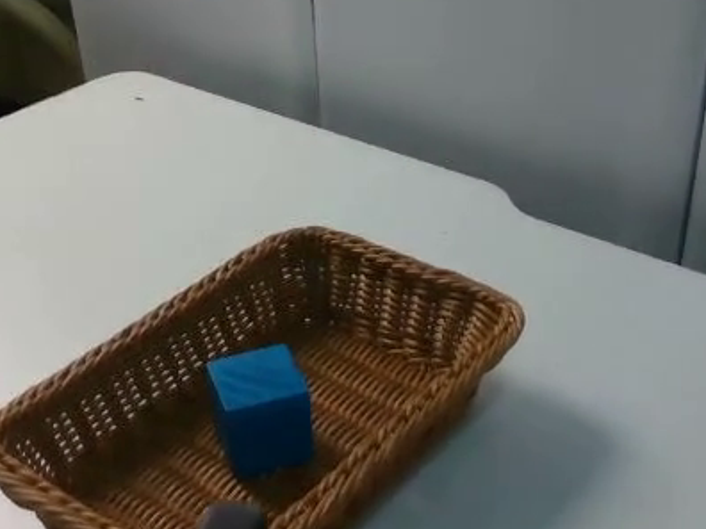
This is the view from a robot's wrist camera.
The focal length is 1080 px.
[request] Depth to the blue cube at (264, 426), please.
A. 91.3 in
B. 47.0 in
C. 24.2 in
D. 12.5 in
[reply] C
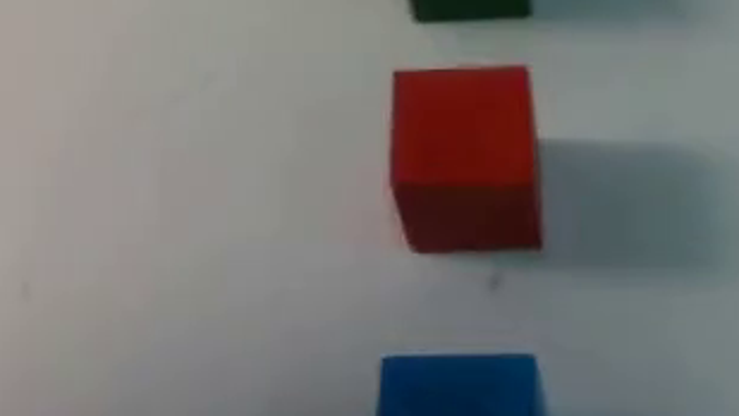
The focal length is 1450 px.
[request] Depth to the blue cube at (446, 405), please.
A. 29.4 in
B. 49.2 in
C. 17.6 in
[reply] C
